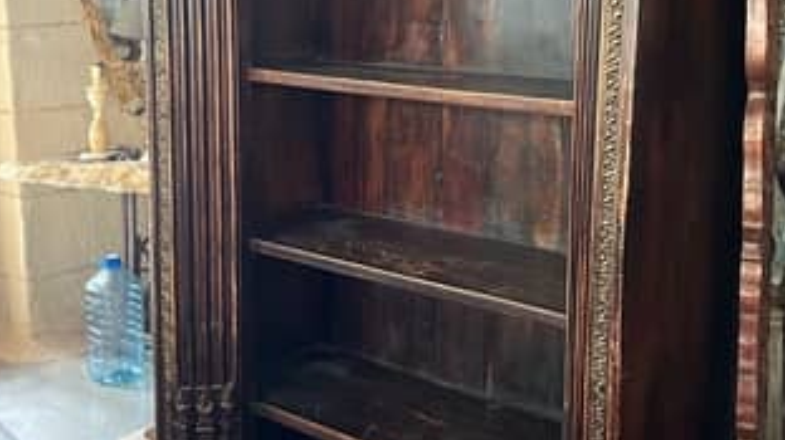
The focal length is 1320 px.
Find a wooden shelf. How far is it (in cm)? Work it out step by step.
Position in the image: (423, 86)
Opposite edges: (247, 71), (572, 99)
Size in pixels = √((572 - 247)² + (99 - 71)²) = 326 px
Actual size ≈ 55.5 cm
Depth = focal length × actual size / size in pixels = 1320 × 55.5 / 326 = 224.7 cm
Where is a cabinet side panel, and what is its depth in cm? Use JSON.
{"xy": [688, 162], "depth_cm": 204.9}
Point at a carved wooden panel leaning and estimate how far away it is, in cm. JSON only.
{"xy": [771, 302], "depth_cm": 213.5}
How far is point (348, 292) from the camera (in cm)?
280.5
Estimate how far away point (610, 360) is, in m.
1.932
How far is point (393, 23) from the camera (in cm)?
265.7
